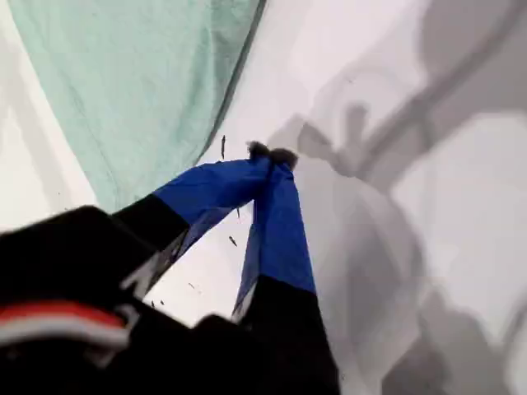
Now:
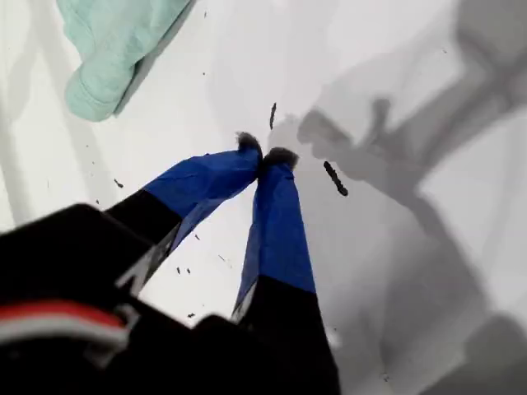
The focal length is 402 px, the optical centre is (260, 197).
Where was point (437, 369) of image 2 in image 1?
[387, 358]
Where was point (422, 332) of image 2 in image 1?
[370, 326]
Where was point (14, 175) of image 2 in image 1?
out of view
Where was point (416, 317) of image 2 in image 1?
[363, 312]
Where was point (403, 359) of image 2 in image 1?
[358, 354]
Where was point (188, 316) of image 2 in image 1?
hidden
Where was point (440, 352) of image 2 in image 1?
[388, 342]
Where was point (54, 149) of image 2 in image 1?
[29, 202]
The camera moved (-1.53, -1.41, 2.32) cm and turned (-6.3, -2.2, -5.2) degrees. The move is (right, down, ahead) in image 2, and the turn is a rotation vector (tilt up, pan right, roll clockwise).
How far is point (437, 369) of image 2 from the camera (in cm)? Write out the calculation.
Match in image 1: (387, 358)
Lens distortion: small
Without the rotation = (387, 358) rotated by (6.3, 2.2, 5.2) degrees = (386, 321)
Shift in x = 386 - 437 = -51 px
Pixels from centre = 386 - 260 = 126 px
Depth = (focal length · move right - pixels from centre · move ahead) / shift = (402 · (-1.53) - 126 · 2.32) / (-51) = (-615.06 - 292.32) / (-51) = -907.38 / (-51) = 17.8 cm
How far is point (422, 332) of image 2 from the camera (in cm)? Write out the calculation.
Match in image 1: (370, 326)
Lens distortion: small
Without the rotation = (370, 326) rotated by (6.3, 2.2, 5.2) degrees = (373, 290)
Shift in x = 373 - 422 = -49 px
Pixels from centre = 373 - 260 = 113 px
Depth = (focal length · move right - pixels from centre · move ahead) / shift = (402 · (-1.53) - 113 · 2.32) / (-49) = (-615.06 - 262.16) / (-49) = -877.22 / (-49) = 17.9 cm
